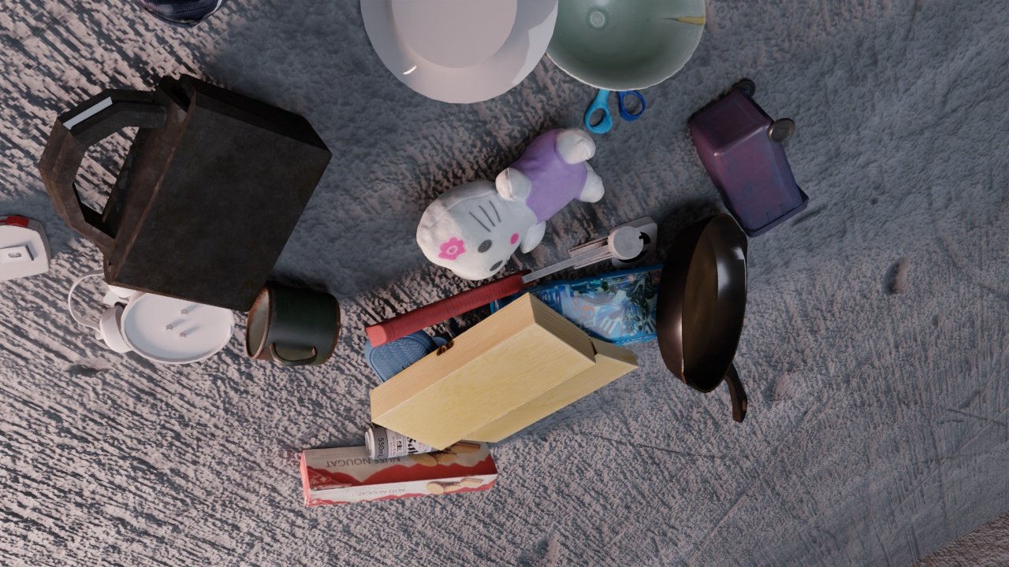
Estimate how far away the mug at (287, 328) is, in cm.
78.4
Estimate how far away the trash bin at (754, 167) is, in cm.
85.2
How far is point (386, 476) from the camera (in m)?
1.003
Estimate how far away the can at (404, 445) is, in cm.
100.9
